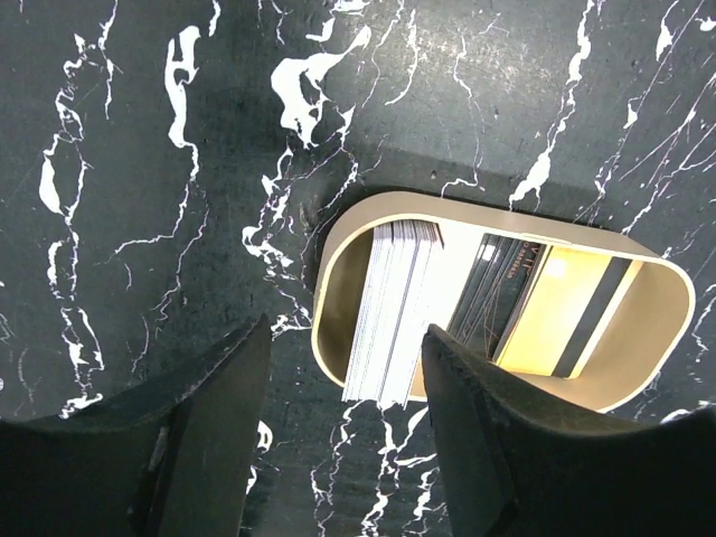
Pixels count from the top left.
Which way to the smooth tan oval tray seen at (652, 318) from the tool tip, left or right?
Right.
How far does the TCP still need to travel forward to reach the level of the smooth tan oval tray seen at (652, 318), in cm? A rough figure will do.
About 5 cm.
